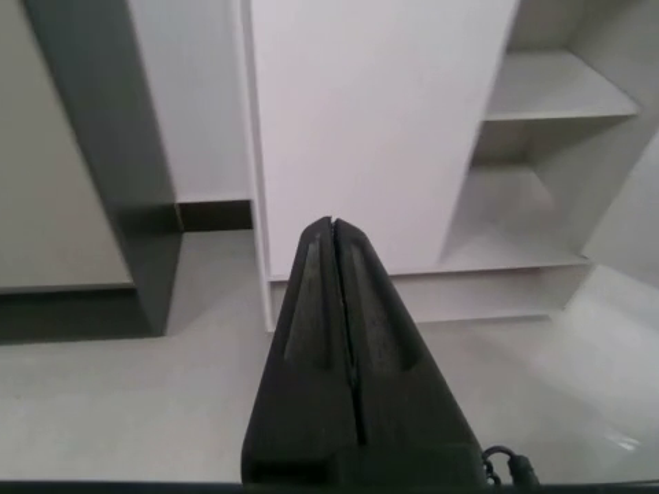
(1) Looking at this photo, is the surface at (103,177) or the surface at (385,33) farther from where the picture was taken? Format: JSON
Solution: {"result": "surface at (103,177)"}
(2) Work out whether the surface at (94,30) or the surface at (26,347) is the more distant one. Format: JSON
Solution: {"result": "surface at (26,347)"}
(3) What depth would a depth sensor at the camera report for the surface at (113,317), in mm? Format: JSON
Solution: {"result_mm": 630}
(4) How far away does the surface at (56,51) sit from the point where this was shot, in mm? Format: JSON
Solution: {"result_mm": 361}
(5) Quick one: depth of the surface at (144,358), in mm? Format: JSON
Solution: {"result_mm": 607}
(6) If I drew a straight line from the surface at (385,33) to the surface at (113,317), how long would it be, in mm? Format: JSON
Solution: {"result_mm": 523}
